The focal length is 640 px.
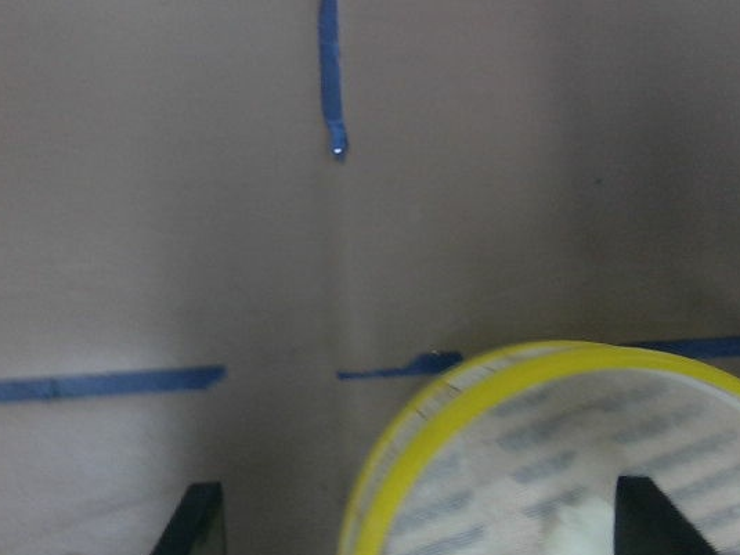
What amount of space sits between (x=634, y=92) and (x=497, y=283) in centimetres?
12.4

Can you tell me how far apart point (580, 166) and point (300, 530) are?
230 mm

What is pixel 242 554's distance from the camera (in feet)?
1.024

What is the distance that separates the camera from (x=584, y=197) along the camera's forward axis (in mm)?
331

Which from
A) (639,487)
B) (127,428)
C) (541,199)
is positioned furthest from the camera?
(541,199)

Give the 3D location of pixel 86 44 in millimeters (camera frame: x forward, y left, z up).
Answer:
(318, 142, 116)

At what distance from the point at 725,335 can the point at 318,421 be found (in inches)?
8.37

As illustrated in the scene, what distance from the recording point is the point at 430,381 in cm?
32.1

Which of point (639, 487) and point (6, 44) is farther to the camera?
point (6, 44)

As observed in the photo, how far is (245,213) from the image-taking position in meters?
0.321

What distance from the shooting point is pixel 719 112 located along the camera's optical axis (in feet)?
1.103

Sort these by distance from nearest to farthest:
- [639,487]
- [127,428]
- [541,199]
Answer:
[639,487]
[127,428]
[541,199]

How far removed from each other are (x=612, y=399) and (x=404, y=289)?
0.378 ft

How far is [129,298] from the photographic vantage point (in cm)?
31.7

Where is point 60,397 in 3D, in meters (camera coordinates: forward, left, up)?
(0.306, 0.148, -0.057)

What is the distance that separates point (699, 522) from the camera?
0.244 m

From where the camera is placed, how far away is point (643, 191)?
0.332 metres

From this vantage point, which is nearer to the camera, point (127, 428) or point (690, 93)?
point (127, 428)

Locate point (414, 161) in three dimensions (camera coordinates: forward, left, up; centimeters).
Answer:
(32.7, -2.3, 5.9)

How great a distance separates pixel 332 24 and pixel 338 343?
0.162m

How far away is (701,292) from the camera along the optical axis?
33.2 cm

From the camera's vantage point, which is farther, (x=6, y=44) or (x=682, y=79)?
(x=682, y=79)

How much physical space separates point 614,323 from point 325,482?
16.6 centimetres
